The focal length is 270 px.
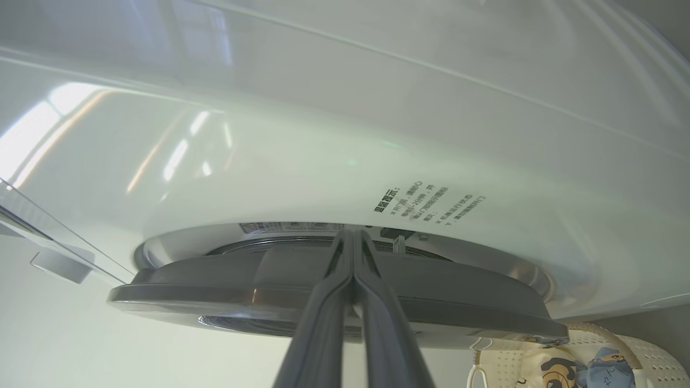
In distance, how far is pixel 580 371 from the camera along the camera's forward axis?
41.1cm

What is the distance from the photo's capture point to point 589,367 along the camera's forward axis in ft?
1.270

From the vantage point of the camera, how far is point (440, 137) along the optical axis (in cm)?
14.7

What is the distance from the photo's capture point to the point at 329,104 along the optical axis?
0.134 meters

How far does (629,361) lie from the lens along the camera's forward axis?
0.332 m

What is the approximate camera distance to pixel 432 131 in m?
0.147

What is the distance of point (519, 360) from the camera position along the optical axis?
47.7 centimetres
